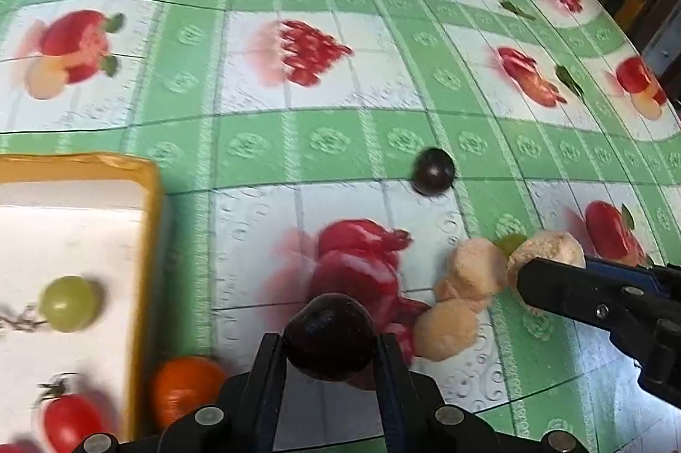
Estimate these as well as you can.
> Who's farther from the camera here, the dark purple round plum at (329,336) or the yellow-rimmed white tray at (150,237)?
The yellow-rimmed white tray is deeper.
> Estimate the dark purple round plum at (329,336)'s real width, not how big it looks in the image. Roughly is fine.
About 3 centimetres, judging by the image.
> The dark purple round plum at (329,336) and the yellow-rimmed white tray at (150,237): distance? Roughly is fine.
That's roughly 8 centimetres.
